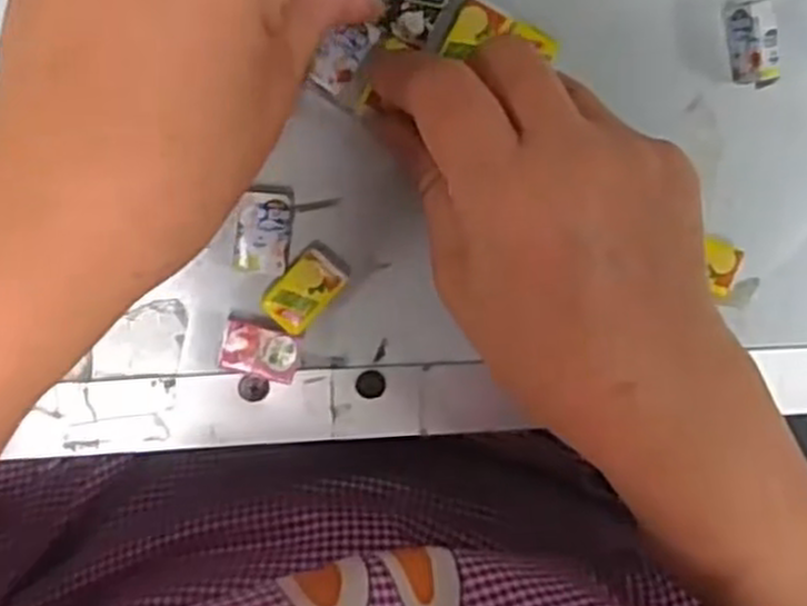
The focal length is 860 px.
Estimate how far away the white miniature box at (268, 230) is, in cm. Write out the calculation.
Edge pixels: (264, 185), (264, 275)
True size ≈ 2.8 cm
Size in pixels = 275 - 185 = 90 px
Distance = focal length × true size / size in pixels = 860 × 2.8 / 90 = 26.8 cm
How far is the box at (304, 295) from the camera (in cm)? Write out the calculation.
Edge pixels: (335, 255), (275, 324)
True size ≈ 3.0 cm
Size in pixels = √((335 - 275)² + (324 - 255)²) = 91 px
Distance = focal length × true size / size in pixels = 860 × 3.0 / 91 = 28.4 cm
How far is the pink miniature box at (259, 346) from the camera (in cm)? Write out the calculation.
Edge pixels: (222, 340), (300, 360)
True size ≈ 2.6 cm
Size in pixels = √((300 - 222)² + (360 - 340)²) = 81 px
Distance = focal length × true size / size in pixels = 860 × 2.6 / 81 = 27.6 cm
